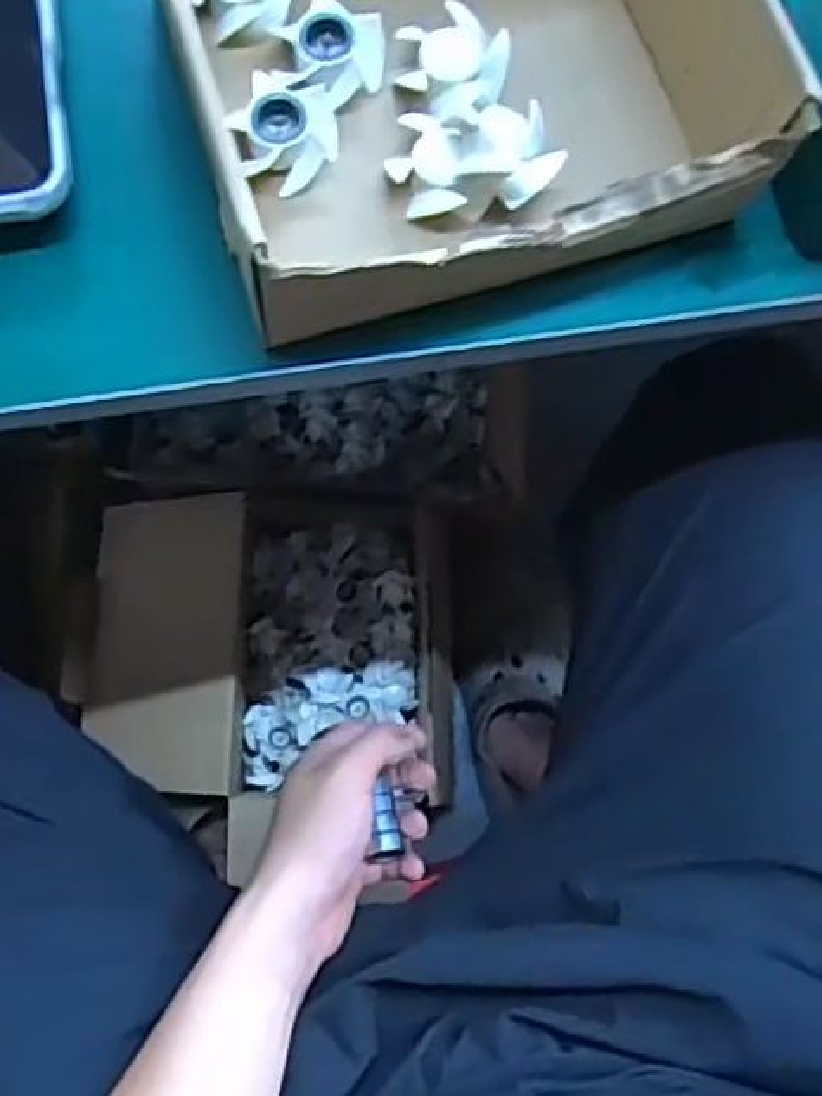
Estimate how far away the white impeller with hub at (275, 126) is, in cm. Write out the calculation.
Edges: (282, 73), (282, 198)
Actual size ≈ 4.9 cm
Apparent size = 198 − 73 = 125 px
Focal length ≈ 980 px
Depth = focal length × actual size / apparent size = 980 × 4.9 / 125 = 38.4 cm
